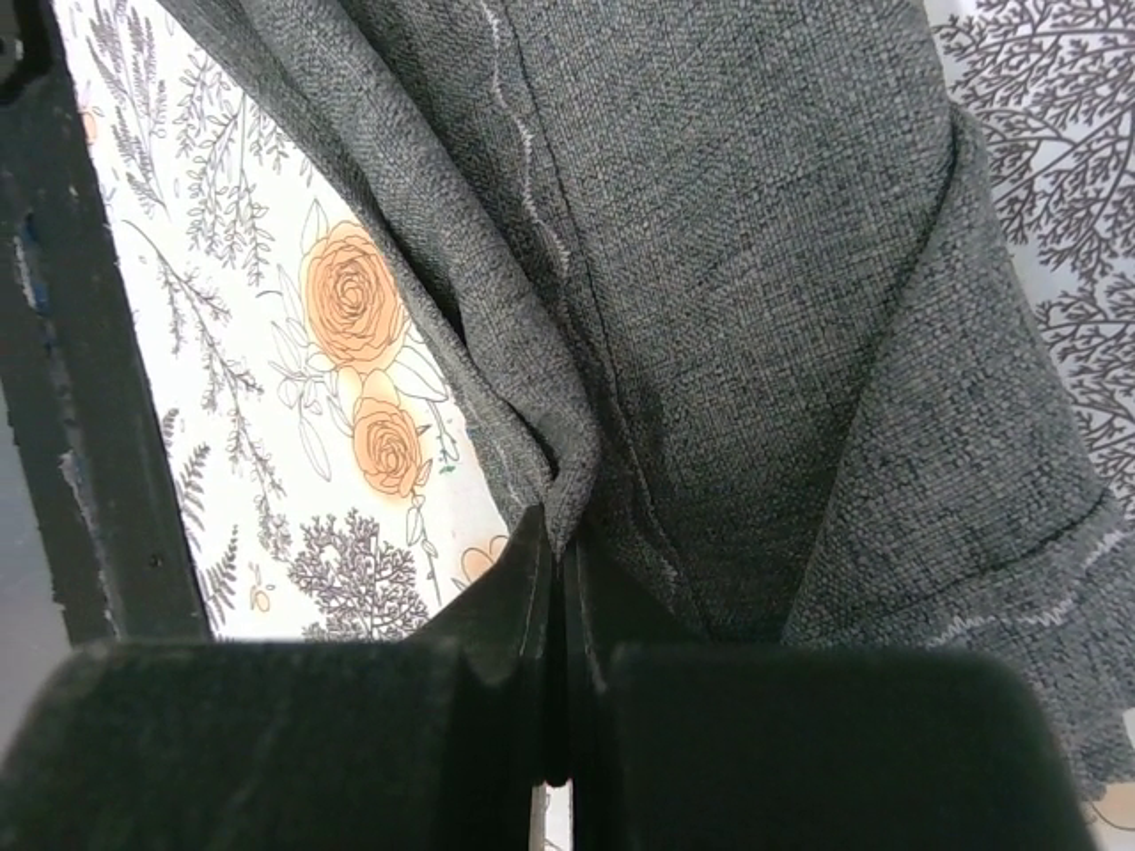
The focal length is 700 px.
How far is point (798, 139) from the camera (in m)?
0.111
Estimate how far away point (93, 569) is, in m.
0.304
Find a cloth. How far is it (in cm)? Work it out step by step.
Pixel: (687, 234)
Endpoints: (494, 491), (985, 166)
Apparent size = sqrt((985 - 494)^2 + (491 - 166)^2) = 589 px
Real size: about 11.4 cm
Distance = focal length * real size / apparent size = 700 * 11.4 / 589 = 13.5 cm
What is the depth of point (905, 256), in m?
0.106
